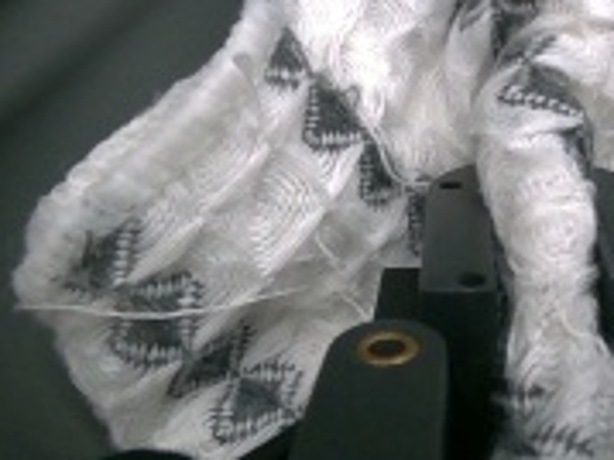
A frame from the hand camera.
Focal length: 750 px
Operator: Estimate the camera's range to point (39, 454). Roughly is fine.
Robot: Roughly 9in from the viewpoint.
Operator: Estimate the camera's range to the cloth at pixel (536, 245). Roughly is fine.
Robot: Roughly 3in from the viewpoint.
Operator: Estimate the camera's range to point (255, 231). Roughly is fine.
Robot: Roughly 5in from the viewpoint.
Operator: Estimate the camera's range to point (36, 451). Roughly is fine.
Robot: Roughly 9in from the viewpoint.
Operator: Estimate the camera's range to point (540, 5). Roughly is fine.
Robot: Roughly 4in from the viewpoint.
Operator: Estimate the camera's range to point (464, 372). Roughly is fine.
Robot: Roughly 3in from the viewpoint.
